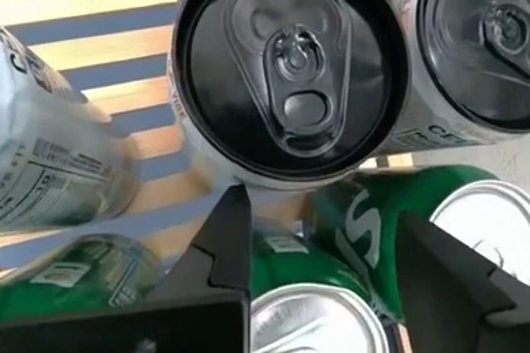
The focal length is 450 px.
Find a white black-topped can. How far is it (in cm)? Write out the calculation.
Pixel: (289, 66)
Edge pixels: (169, 67), (407, 67)
Size in pixels = 407 - 169 = 238 px
Physical size ≈ 5.3 cm
Depth = focal length × physical size / size in pixels = 450 × 5.3 / 238 = 10.0 cm
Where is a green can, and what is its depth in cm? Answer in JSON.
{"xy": [97, 275], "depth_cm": 14.9}
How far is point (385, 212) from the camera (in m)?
0.162
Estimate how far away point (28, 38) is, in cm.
22.4
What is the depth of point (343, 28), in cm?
10.2
